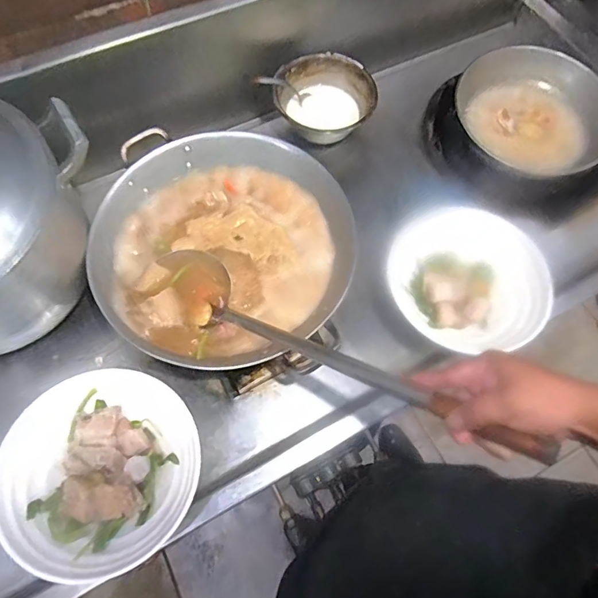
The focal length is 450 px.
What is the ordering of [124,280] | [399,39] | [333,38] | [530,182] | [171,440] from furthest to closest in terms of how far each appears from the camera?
[399,39], [333,38], [530,182], [124,280], [171,440]

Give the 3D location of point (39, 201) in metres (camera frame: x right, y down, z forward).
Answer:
(-0.297, -0.112, 0.522)

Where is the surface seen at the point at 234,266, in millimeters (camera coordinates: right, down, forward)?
(-93, -47, 658)

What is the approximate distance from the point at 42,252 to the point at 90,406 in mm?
201

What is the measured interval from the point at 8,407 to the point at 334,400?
456 mm

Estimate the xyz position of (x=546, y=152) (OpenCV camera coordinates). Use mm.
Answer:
(438, -258, 805)

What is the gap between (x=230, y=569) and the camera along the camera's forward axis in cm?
123.7

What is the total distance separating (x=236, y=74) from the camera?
82.9cm

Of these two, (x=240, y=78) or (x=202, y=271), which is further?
(x=240, y=78)

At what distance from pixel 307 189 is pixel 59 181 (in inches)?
13.21

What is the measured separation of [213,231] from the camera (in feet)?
2.230

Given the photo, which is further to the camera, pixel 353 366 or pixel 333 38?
pixel 333 38

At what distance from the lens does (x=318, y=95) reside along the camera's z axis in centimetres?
82.3

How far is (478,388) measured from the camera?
41.3 centimetres

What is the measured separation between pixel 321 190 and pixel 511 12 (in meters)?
0.769

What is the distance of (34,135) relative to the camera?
0.540 metres

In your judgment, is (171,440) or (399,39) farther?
(399,39)

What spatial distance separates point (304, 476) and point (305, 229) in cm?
35.5

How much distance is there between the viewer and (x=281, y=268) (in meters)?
0.656

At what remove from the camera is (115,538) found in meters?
0.528

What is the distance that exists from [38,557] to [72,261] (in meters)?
0.344

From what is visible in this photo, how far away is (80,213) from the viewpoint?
631mm

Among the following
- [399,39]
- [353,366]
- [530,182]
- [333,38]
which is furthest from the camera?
[399,39]
